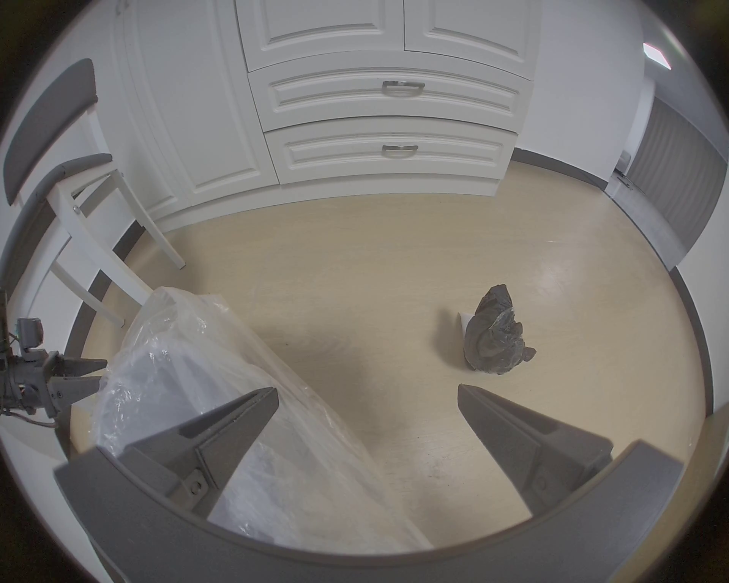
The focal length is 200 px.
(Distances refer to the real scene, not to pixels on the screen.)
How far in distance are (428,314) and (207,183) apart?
836 mm

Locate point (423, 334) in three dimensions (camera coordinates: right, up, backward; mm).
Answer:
(113, -82, -365)

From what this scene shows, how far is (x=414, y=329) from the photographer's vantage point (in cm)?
37.2

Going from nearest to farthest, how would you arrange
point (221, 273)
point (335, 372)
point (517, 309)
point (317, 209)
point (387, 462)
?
point (387, 462)
point (335, 372)
point (517, 309)
point (221, 273)
point (317, 209)

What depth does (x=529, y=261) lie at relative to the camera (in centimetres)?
46.0

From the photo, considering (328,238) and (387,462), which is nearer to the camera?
(387,462)

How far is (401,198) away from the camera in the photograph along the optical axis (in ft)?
2.10

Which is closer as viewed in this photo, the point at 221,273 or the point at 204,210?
the point at 221,273

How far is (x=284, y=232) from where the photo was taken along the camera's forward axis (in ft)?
1.86

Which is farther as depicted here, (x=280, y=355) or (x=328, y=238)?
(x=328, y=238)

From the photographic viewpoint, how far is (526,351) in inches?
9.47

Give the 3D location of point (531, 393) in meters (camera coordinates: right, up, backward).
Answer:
(0.316, -0.192, -0.278)

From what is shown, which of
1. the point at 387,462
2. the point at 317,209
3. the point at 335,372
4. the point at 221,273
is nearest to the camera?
the point at 387,462

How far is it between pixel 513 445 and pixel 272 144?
73.3 centimetres

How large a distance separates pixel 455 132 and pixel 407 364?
25.62 inches

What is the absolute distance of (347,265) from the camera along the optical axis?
475 mm

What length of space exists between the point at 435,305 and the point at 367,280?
0.521 ft

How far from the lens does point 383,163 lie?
558 millimetres

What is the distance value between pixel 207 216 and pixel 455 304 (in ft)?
3.13

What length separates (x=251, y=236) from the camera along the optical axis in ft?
1.87

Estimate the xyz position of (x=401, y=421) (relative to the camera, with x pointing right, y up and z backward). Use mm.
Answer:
(60, -209, -282)

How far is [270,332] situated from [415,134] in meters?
0.65

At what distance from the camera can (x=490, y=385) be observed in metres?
0.30
